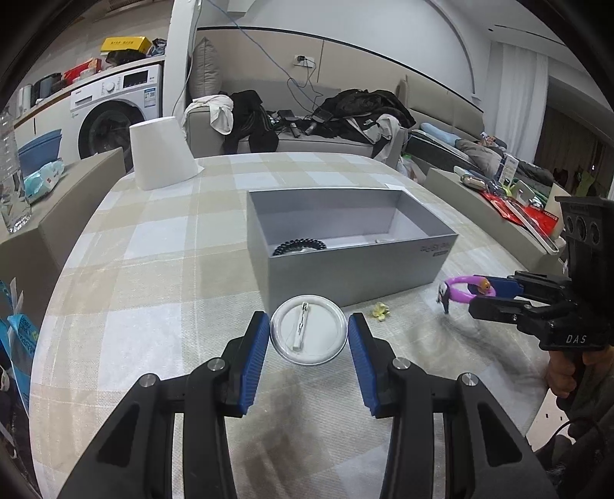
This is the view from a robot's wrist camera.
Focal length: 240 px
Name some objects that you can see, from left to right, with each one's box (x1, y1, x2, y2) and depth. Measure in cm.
white paper cup: [129, 117, 203, 190], 31.6 cm
gray sofa: [185, 80, 407, 168], 96.6 cm
black jacket: [223, 90, 279, 154], 111.2 cm
gray box: [247, 188, 457, 313], 19.3 cm
white paper cup: [271, 295, 348, 366], 12.2 cm
black coiled hair tie: [272, 239, 327, 256], 23.9 cm
black jacket: [320, 89, 416, 128], 127.8 cm
small yellow hair clip: [371, 302, 390, 322], 18.9 cm

